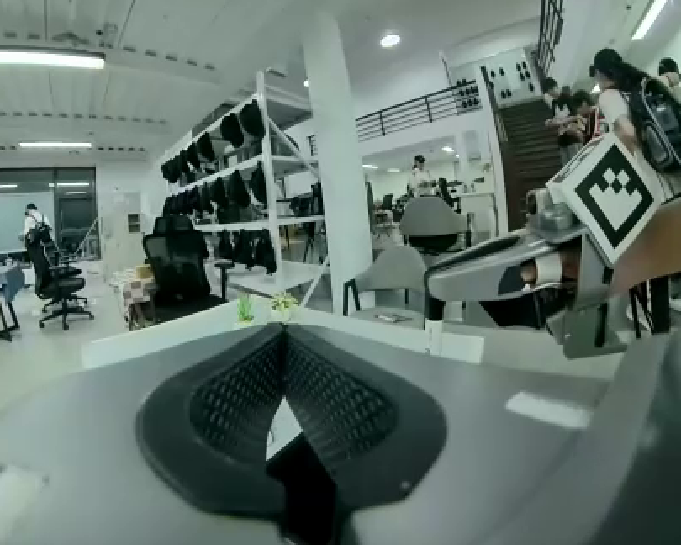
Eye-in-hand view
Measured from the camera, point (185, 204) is 1.94 metres away.
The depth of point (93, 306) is 2.45 metres.
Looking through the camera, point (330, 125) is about 1.53 metres away.
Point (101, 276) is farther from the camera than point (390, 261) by 1.96 metres.
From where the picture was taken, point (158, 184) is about 3.82 metres away.
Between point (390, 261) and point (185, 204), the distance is 1.80 metres.
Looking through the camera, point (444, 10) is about 3.63 metres away.
